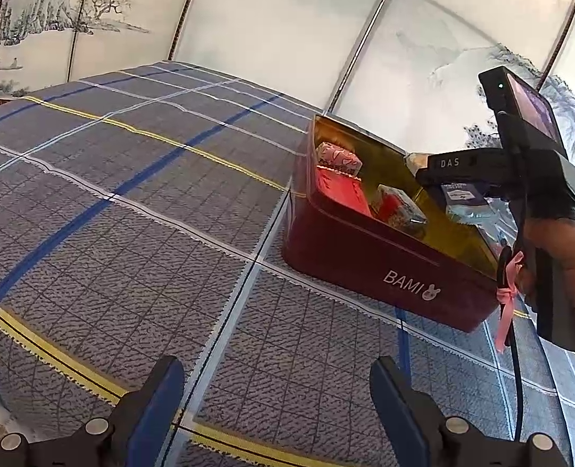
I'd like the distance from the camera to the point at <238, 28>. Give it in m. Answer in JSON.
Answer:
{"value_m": 0.767}
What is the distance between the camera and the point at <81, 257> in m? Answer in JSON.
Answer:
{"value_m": 0.143}
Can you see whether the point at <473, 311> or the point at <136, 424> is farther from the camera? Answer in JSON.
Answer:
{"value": "point at <473, 311>"}
